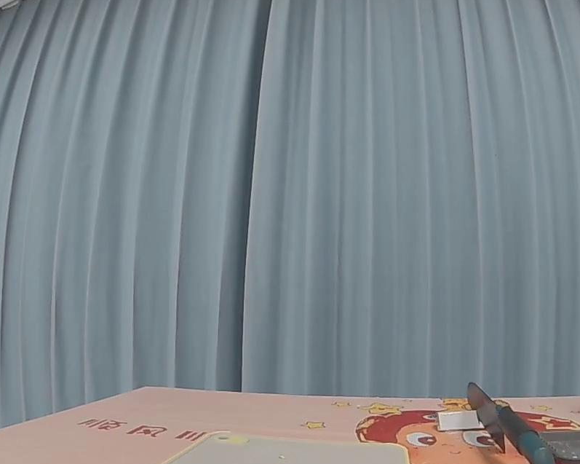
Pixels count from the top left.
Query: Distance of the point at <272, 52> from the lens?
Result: roughly 1.52m
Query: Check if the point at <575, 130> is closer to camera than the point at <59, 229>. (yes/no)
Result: yes
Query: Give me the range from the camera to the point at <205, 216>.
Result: roughly 1.41m
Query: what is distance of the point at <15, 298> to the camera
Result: roughly 1.53m
